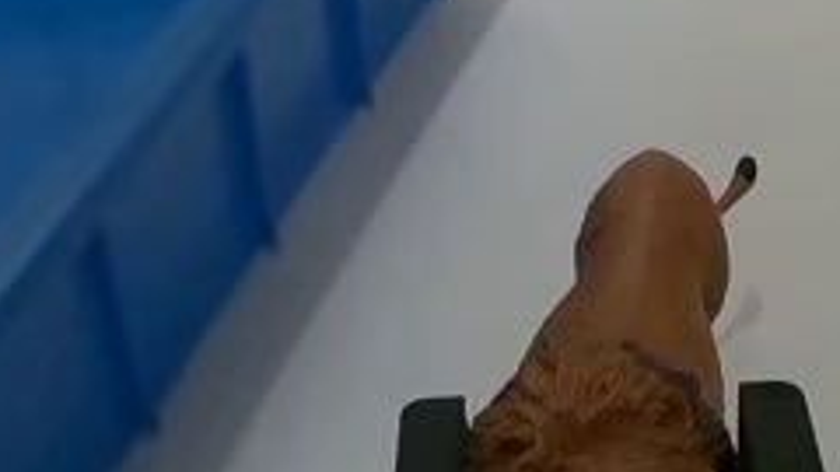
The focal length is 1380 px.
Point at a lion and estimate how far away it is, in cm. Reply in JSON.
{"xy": [631, 302], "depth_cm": 17.3}
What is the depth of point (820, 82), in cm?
33.8
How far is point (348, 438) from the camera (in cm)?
25.1
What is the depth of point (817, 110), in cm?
33.0
